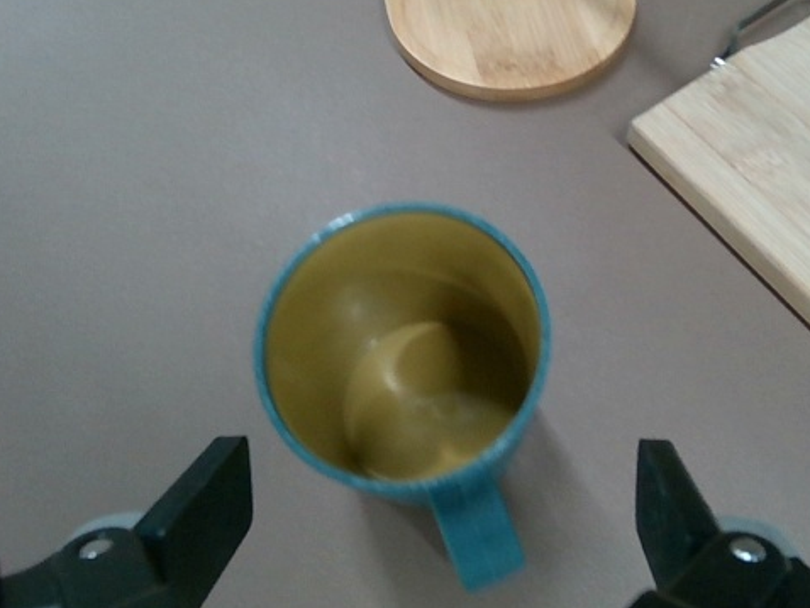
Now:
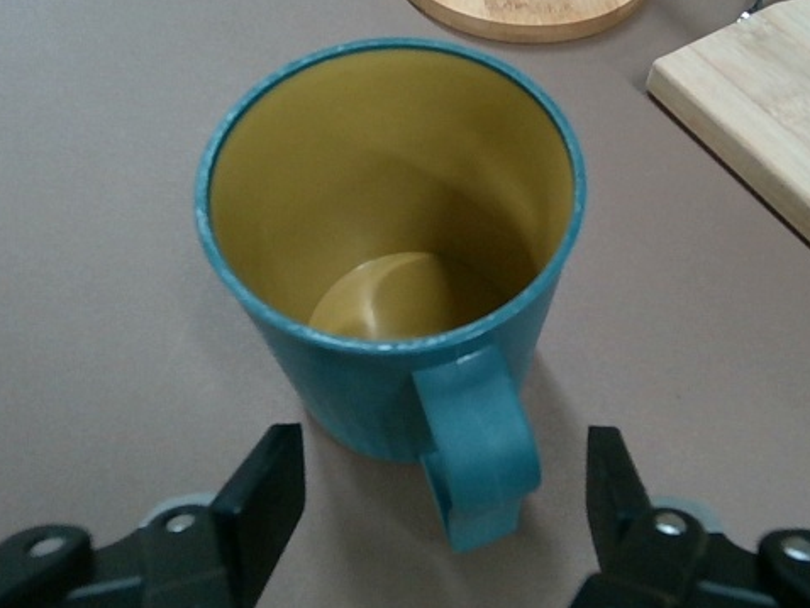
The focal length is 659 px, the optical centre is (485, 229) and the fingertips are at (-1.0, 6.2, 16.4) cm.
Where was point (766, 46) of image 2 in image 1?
[735, 97]
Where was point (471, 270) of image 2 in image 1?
[477, 334]
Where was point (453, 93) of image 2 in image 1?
[443, 238]
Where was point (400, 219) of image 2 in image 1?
[413, 301]
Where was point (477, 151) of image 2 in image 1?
[468, 269]
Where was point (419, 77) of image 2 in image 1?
[415, 229]
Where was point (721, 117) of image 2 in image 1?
[692, 176]
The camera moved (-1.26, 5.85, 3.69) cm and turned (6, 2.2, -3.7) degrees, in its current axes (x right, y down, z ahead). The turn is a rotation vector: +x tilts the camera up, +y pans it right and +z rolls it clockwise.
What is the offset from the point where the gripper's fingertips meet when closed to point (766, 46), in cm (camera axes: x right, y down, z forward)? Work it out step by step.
In image 1: (735, 97)
Lens distortion: small
Without the rotation = (735, 97) rotated by (-6, -2.2, 3.7) degrees = (709, 184)
Parallax in y = 184 - 46 = 138 px
Pixels from centre = 184 - 229 = -45 px
Depth = (focal length * move down - pixels from centre * move ahead) / parallax = (659 * 5.85 - (-45) * 3.69) / 138 = (3855.15 - (-166.05)) / 138 = 4021.2 / 138 = 29.1 cm
Right of the camera ~ 12.6 cm
Down from the camera ~ -8.2 cm
Offset = (right, down, depth) - fingertips = (12.6, -8.2, 29.1) - (-1.0, 6.2, 16.4) = (13.6, -14.4, 12.7) cm
Between the fingers? no
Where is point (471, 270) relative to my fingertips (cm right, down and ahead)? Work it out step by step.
In image 1: (477, 334)
Lens distortion: small
Without the rotation = (477, 334) rotated by (-6, -2.2, 3.7) degrees = (442, 405)
Parallax in y = 405 - 270 = 135 px
Pixels from centre = 405 - 229 = 176 px
Depth = (focal length * move down - pixels from centre * move ahead) / parallax = (659 * 5.85 - 176 * 3.69) / 135 = (3855.15 - 649.44) / 135 = 3205.71 / 135 = 23.7 cm
Right of the camera = (x - centre x) * depth / focal length = (471 - 485) * 23.7 / 659 = -0.5 cm
Down from the camera = (y - centre y) * depth / focal length = (270 - 229) * 23.7 / 659 = 1.5 cm
Offset = (right, down, depth) - fingertips = (-0.5, 1.5, 23.7) - (-1.0, 6.2, 16.4) = (0.5, -4.7, 7.3) cm
Between the fingers? no
